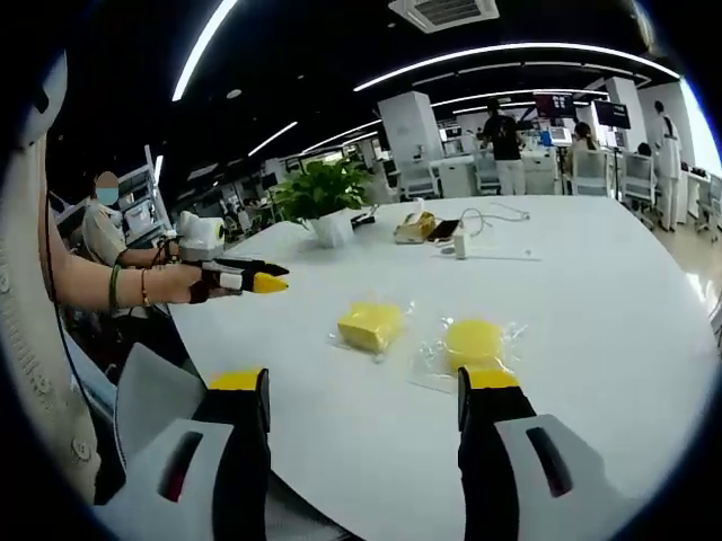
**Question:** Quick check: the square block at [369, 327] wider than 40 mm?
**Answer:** yes

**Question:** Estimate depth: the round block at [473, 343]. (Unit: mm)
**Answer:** 268 mm

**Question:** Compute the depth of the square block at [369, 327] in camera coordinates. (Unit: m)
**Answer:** 0.358 m

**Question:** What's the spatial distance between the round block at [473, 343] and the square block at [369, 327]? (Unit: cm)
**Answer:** 15.8 cm

